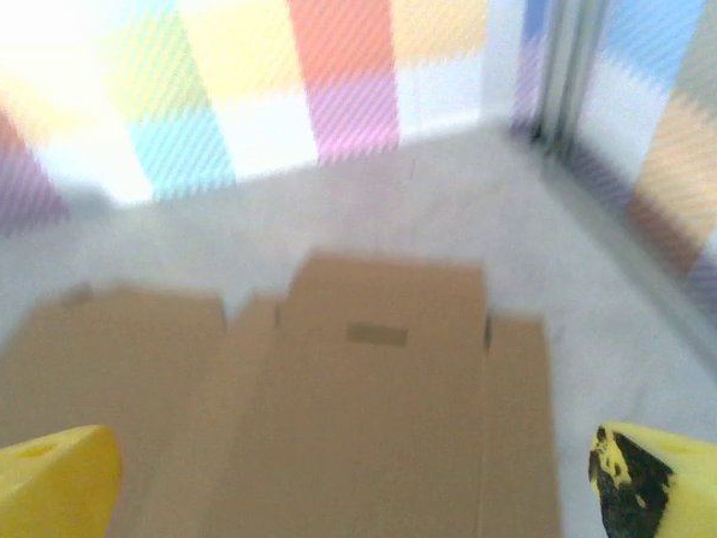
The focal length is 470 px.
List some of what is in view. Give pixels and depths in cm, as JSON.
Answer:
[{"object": "paper box", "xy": [363, 402], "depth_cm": 29.3}]

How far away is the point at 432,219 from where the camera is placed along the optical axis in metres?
0.409

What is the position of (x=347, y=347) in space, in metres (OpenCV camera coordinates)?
(-0.008, 0.054, 0.325)

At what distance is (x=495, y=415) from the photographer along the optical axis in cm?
27.8

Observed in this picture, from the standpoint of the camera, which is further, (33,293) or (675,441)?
(33,293)

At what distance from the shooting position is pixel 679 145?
0.375 meters

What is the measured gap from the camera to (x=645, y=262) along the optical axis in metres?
0.354

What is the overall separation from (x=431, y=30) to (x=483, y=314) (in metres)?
0.272

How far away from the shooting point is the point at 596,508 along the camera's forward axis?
23.8 centimetres

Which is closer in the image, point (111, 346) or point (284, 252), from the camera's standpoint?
point (111, 346)

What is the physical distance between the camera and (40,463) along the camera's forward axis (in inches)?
2.87

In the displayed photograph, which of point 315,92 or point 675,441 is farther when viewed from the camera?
point 315,92

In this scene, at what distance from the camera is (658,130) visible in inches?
15.45

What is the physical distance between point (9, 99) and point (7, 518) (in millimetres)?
455

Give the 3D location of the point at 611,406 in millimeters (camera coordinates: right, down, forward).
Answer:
(146, 79, 275)

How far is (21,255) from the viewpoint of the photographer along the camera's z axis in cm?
44.0

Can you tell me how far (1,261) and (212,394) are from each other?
0.942 ft

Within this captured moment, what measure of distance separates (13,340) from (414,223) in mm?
337
